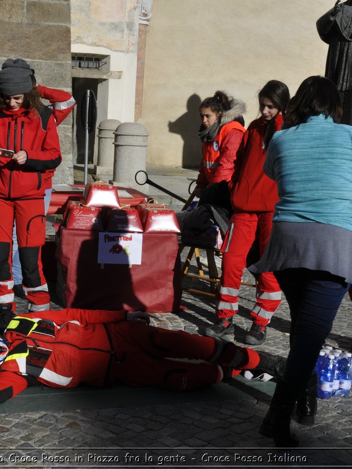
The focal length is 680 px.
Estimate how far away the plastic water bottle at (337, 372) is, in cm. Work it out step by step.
Endpoints: (337, 348), (337, 396)
Physical span ~ 29.5 cm
Span in the image = 396 - 348 = 48 px
Depth = focal length * physical span / span in the image = 680 * 29.5 / 48 = 417.9 cm
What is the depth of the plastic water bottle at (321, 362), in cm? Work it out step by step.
Endpoints: (324, 348), (315, 372)
Physical span ~ 15.7 cm
Span in the image = sqrt((324 - 315)**2 + (372 - 348)**2) = 26 px
Depth = focal length * physical span / span in the image = 680 * 15.7 / 26 = 410.6 cm
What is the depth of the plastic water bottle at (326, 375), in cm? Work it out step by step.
Endpoints: (329, 353), (323, 398)
Physical span ~ 27.7 cm
Span in the image = sqrt((329 - 323)**2 + (398 - 353)**2) = 45 px
Depth = focal length * physical span / span in the image = 680 * 27.7 / 45 = 418.6 cm
